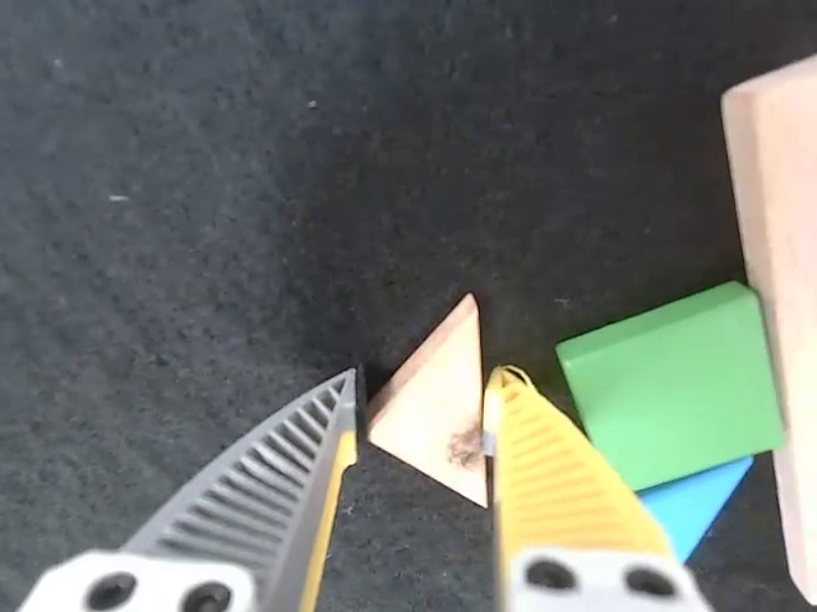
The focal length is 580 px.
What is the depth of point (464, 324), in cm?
10.5
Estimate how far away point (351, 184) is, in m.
0.097
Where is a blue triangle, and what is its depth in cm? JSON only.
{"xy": [696, 502], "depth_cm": 11.7}
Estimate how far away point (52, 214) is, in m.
0.100
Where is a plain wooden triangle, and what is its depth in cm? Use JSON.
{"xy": [435, 415], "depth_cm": 11.2}
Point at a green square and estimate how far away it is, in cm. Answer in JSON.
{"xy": [672, 390], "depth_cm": 10.7}
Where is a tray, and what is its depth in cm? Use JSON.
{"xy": [779, 256], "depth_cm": 9.8}
